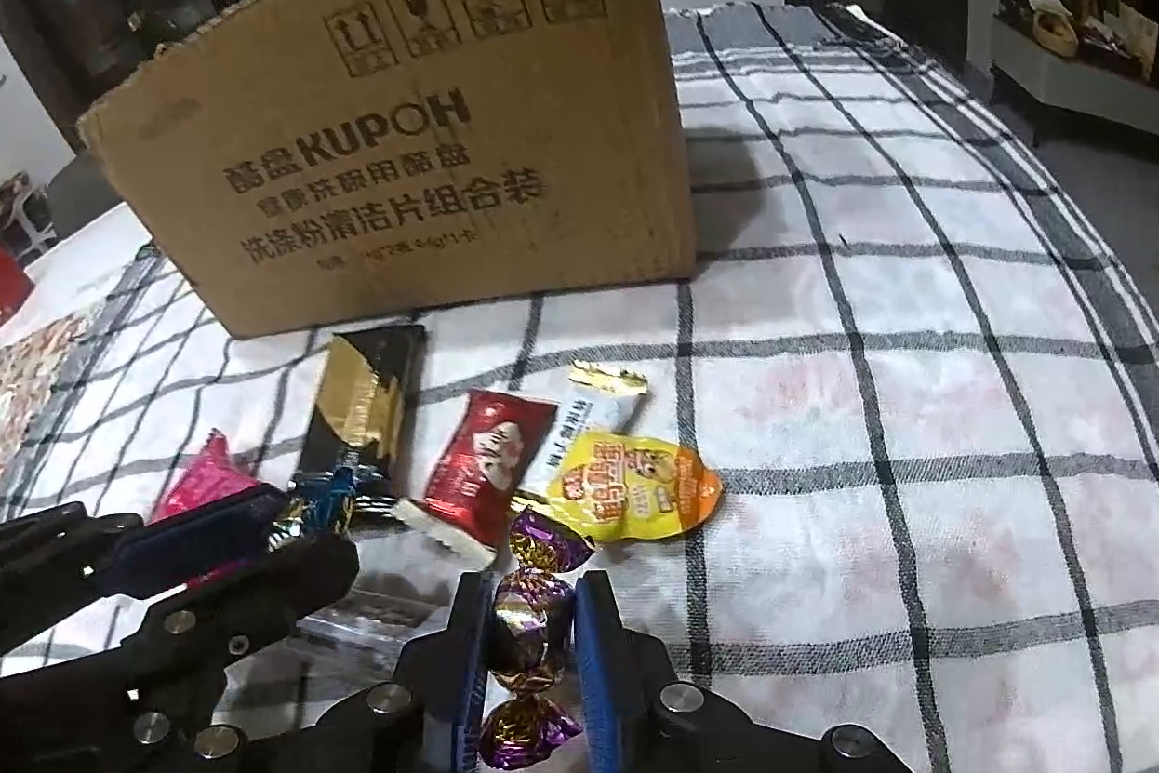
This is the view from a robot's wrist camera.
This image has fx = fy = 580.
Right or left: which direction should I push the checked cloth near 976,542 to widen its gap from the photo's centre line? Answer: Right
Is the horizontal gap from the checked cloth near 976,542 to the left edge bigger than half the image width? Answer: Yes
